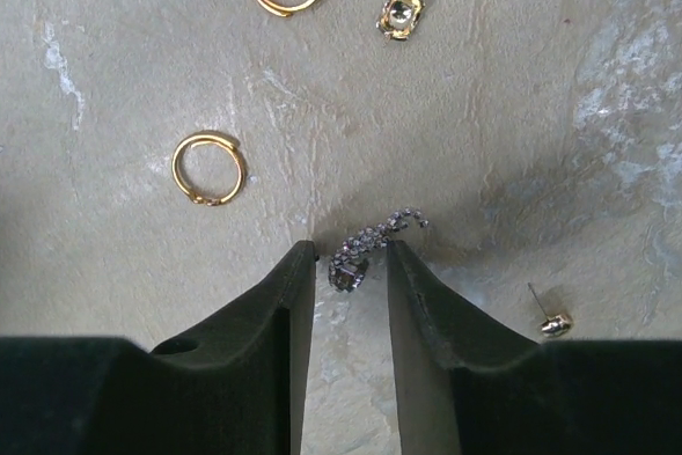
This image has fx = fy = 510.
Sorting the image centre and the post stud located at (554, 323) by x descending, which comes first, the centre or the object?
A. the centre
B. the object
B. the object

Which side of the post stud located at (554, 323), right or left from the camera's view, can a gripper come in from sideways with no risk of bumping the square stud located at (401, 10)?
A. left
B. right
B. right

